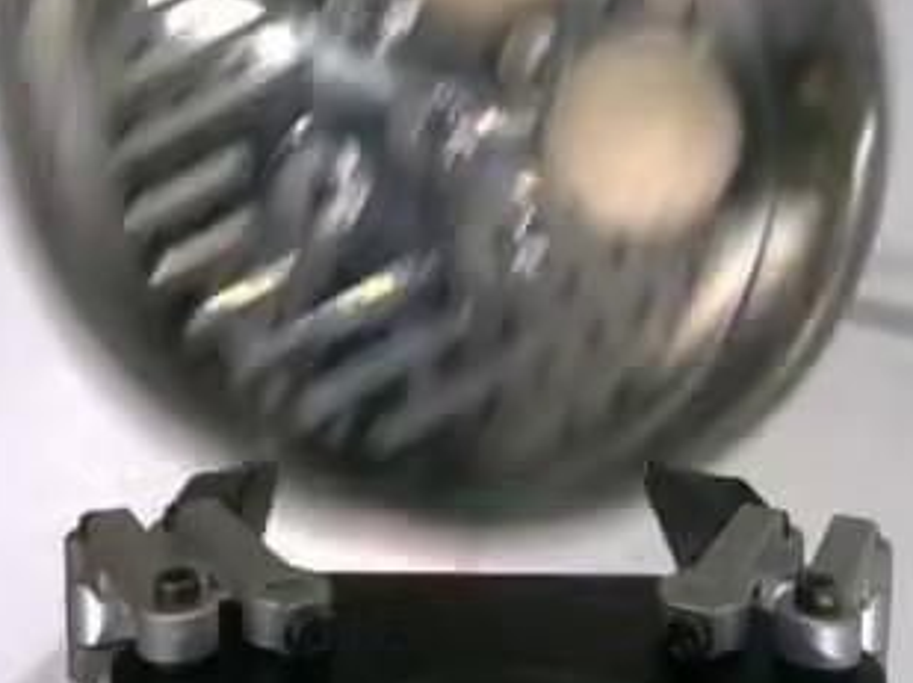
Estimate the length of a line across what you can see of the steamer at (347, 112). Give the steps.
Actual span ~ 28.6 cm
Edges: (4, 112), (881, 112)
Span in pixels = 881 - 4 = 877 px
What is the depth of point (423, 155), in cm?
37.6
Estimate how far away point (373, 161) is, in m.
0.37
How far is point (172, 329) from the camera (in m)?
0.35
